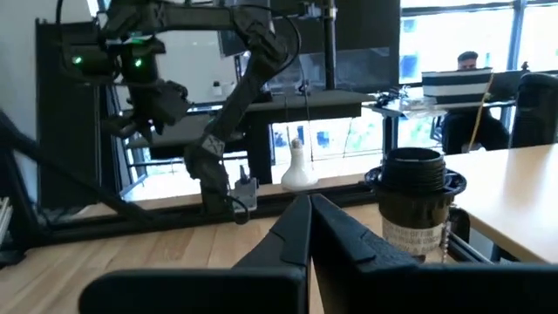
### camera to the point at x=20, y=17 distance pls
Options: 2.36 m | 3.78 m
2.36 m

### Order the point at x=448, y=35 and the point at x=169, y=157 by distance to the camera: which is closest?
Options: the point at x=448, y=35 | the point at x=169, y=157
the point at x=169, y=157

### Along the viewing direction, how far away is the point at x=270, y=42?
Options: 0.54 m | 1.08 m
0.54 m

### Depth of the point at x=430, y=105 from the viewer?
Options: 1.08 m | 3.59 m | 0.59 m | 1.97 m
1.97 m

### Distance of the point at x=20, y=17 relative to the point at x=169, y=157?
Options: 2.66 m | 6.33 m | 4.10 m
2.66 m

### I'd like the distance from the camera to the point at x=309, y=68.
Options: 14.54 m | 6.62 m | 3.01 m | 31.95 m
3.01 m

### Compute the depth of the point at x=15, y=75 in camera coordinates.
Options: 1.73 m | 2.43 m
2.43 m

